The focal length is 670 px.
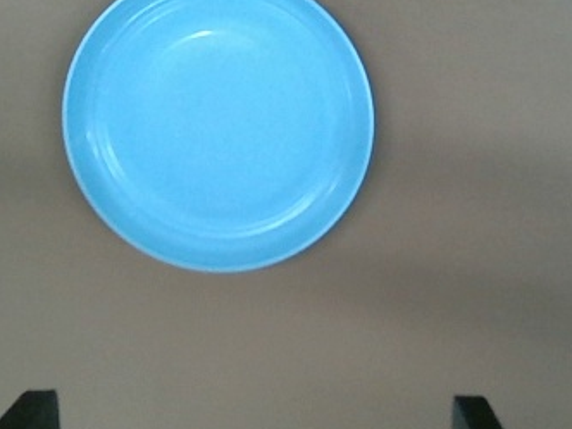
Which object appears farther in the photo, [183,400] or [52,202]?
[183,400]

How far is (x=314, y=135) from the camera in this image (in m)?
0.44

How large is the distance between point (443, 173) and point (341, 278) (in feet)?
0.34

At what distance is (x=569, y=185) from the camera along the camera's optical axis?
1.498 ft

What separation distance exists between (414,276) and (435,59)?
154mm

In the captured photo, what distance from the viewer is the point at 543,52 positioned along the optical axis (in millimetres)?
429

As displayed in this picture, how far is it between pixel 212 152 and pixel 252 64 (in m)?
0.07

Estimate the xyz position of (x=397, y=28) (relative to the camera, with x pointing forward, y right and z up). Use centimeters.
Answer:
(42.7, 7.3, 12.2)

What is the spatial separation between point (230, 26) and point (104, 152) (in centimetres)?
11.8

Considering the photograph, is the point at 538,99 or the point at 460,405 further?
the point at 538,99

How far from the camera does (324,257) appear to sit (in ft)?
1.57

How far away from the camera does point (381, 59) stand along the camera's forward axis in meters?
0.43

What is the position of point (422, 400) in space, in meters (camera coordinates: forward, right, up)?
(0.511, 0.104, -0.140)

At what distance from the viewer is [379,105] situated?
44.3 cm

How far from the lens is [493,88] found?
17.21 inches

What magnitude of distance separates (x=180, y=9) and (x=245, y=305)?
21.2cm

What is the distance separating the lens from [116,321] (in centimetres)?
49.5

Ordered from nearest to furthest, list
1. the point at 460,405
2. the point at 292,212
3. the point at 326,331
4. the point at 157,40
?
the point at 460,405, the point at 157,40, the point at 292,212, the point at 326,331

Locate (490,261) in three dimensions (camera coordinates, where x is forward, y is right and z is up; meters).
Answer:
(0.475, 0.146, -0.033)

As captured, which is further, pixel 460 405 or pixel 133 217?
pixel 133 217

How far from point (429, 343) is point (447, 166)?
135 millimetres

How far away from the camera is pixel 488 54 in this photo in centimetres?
43.0

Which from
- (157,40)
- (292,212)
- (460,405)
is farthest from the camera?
(292,212)
